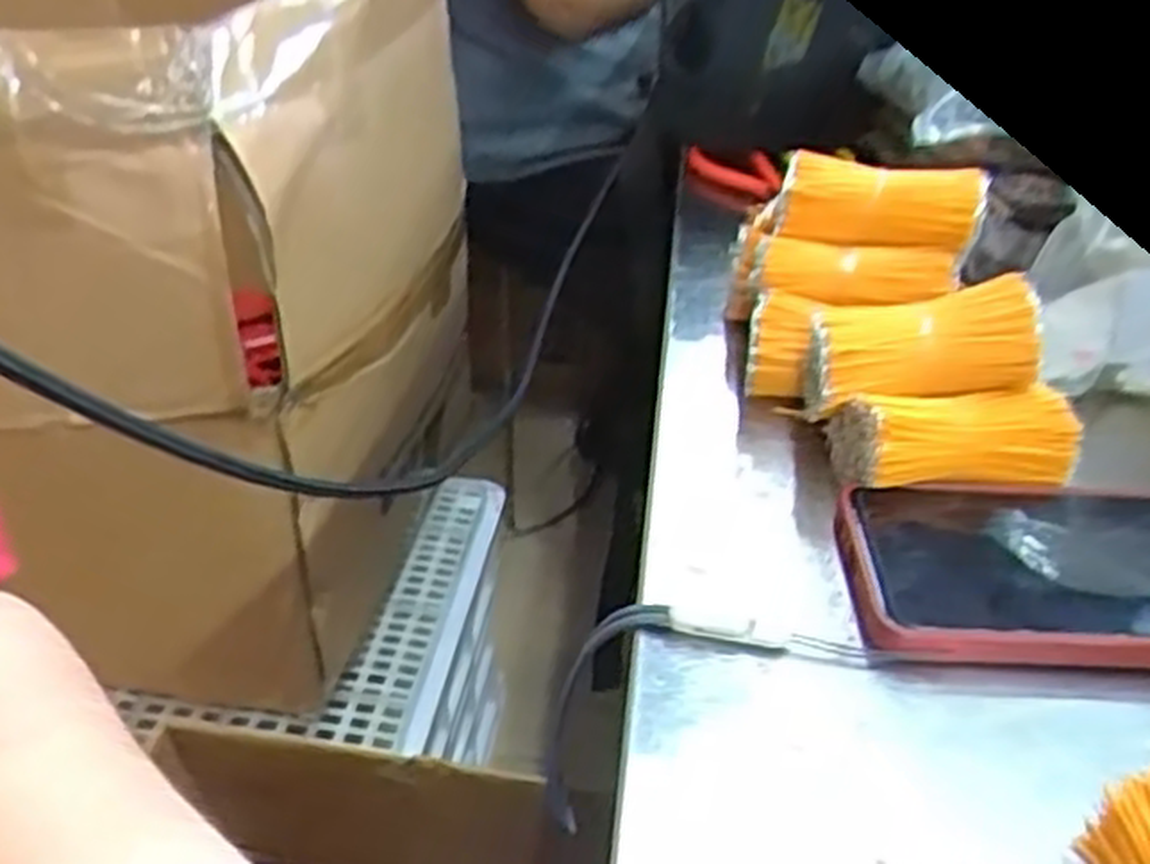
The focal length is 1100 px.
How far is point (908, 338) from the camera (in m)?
0.397
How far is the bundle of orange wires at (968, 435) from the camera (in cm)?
40.9
